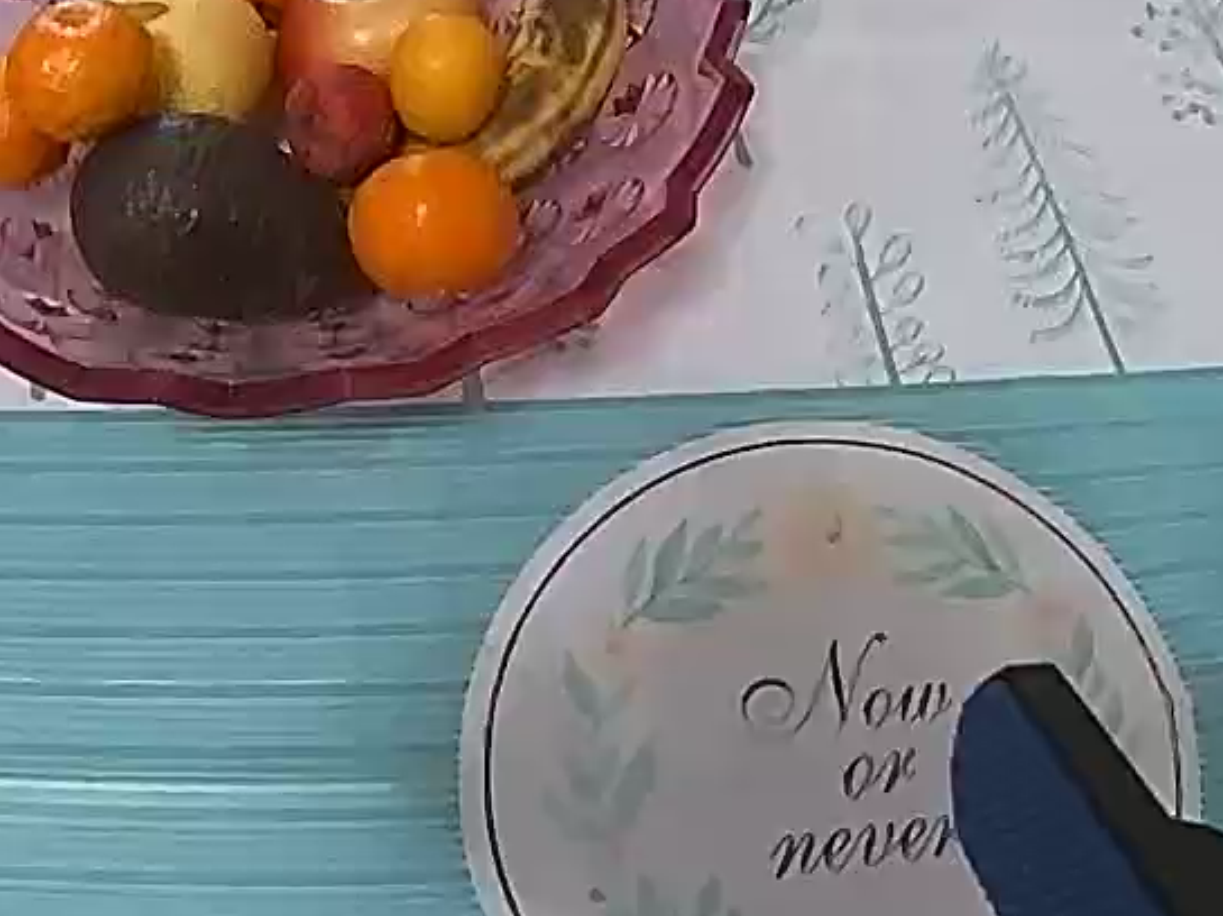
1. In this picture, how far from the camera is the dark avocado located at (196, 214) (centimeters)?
Estimated at 36.0 cm.
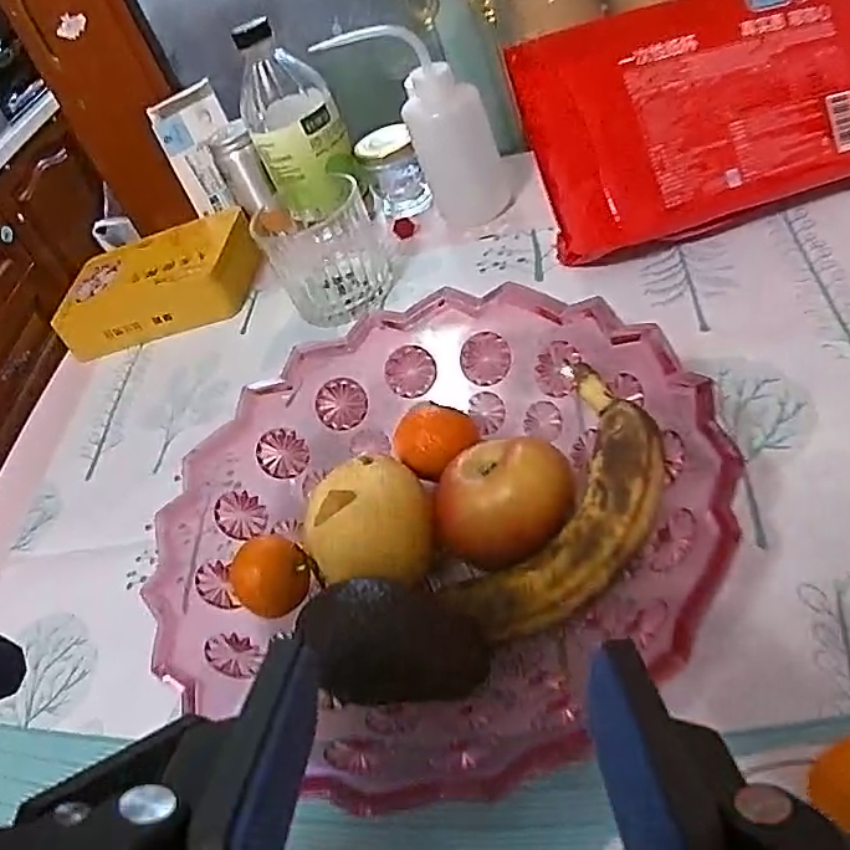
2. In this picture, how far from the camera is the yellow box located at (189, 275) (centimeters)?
Estimated at 57.2 cm.
